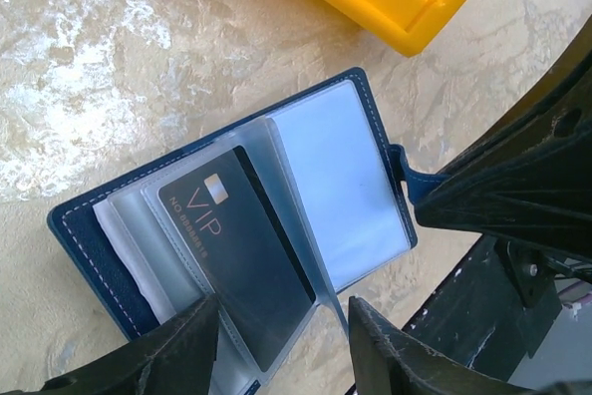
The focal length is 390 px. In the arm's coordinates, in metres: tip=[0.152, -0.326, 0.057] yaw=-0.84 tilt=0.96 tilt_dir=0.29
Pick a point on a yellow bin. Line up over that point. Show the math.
Yellow bin: at (407, 23)
Where the gripper would land: (264, 299)
Error right in the picture ≈ 0.074 m
Error up in the picture ≈ 0.131 m
Picture right, in the arm's axes = (cos(yaw), sin(yaw)) = (cos(-0.84), sin(-0.84)) = (0.667, -0.745)
Picture up, in the arm's axes = (-sin(yaw), cos(yaw)) = (0.745, 0.667)
Move = error right · picture right + error up · picture up = 0.074 · (0.667, -0.745) + 0.131 · (0.745, 0.667) = (0.147, 0.032) m
Target = tip + move = (0.152, -0.326) + (0.147, 0.032) = (0.299, -0.294) m
Distance to move = √(0.147² + 0.032²) = 0.150 m
Lined up before the move (within 0.02 m)? 0.150 ≥ 0.02, so no
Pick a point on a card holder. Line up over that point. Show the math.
Card holder: at (320, 158)
Where the gripper would land: (264, 299)
Error right in the picture ≈ 0.031 m
Error up in the picture ≈ 0.063 m
Picture right, in the arm's axes = (cos(yaw), sin(yaw)) = (cos(-0.84), sin(-0.84)) = (0.667, -0.745)
Picture up, in the arm's axes = (-sin(yaw), cos(yaw)) = (0.745, 0.667)
Move = error right · picture right + error up · picture up = 0.031 · (0.667, -0.745) + 0.063 · (0.745, 0.667) = (0.068, 0.019) m
Target = tip + move = (0.152, -0.326) + (0.068, 0.019) = (0.220, -0.307) m
Distance to move = √(0.068² + 0.019²) = 0.071 m
Lined up before the move (within 0.02 m)? 0.071 ≥ 0.02, so no
